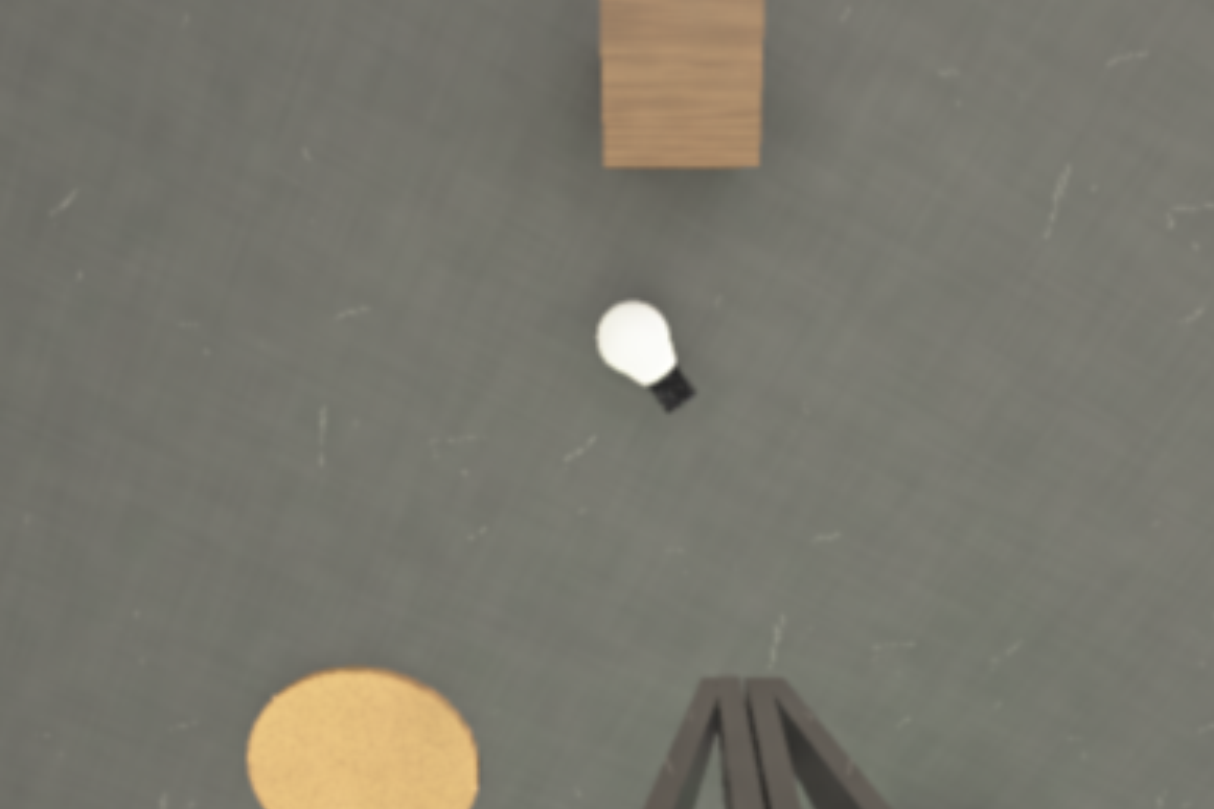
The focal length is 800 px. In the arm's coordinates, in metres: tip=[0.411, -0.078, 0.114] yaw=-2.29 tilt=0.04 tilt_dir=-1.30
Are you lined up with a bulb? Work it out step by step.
Bulb: at (644, 352)
Going straight down, the gripper lands at: (672, 341)
Offset right in the picture ≈ -0.011 m
Offset up in the picture ≈ 0.000 m
Picture right, in the arm's axes = (cos(yaw), sin(yaw)) = (cos(-2.29), sin(-2.29)) = (-0.659, -0.752)
Picture up, in the arm's axes = (-sin(yaw), cos(yaw)) = (0.752, -0.659)
Move = offset right × picture right + offset up × picture up = -0.011 × (-0.659, -0.752) + 0.000 × (0.752, -0.659) = (0.007, 0.008) m
Target = tip + move = (0.411, -0.078) + (0.007, 0.008) = (0.418, -0.070) m
Distance to move = √(0.007² + 0.008²) = 0.011 m
Lined up (within 0.02 m)? 0.011 < 0.02, so yes
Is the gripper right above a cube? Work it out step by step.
Cube: at (682, 79)
Going straight down, the gripper lands at: (672, 341)
Offset right in the picture ≈ 0.001 m
Offset up in the picture ≈ 0.084 m
Picture right, in the arm's axes = (cos(yaw), sin(yaw)) = (cos(-2.29), sin(-2.29)) = (-0.659, -0.752)
Picture up, in the arm's axes = (-sin(yaw), cos(yaw)) = (0.752, -0.659)
Move = offset right × picture right + offset up × picture up = 0.001 × (-0.659, -0.752) + 0.084 × (0.752, -0.659) = (0.063, -0.056) m
Target = tip + move = (0.411, -0.078) + (0.063, -0.056) = (0.474, -0.134) m
Distance to move = √(0.063² + (-0.056)²) = 0.084 m
Lined up (within 0.02 m)? 0.084 ≥ 0.02, so no
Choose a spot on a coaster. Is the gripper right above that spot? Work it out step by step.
Coaster: at (365, 763)
Going straight down, the gripper lands at: (672, 341)
Offset right in the picture ≈ -0.130 m
Offset up in the picture ≈ -0.182 m
Picture right, in the arm's axes = (cos(yaw), sin(yaw)) = (cos(-2.29), sin(-2.29)) = (-0.659, -0.752)
Picture up, in the arm's axes = (-sin(yaw), cos(yaw)) = (0.752, -0.659)
Move = offset right × picture right + offset up × picture up = -0.130 × (-0.659, -0.752) + (-0.182) × (0.752, -0.659) = (-0.051, 0.218) m
Target = tip + move = (0.411, -0.078) + (-0.051, 0.218) = (0.360, 0.140) m
Distance to move = √((-0.051)² + 0.218²) = 0.224 m
Lined up (within 0.02 m)? 0.224 ≥ 0.02, so no
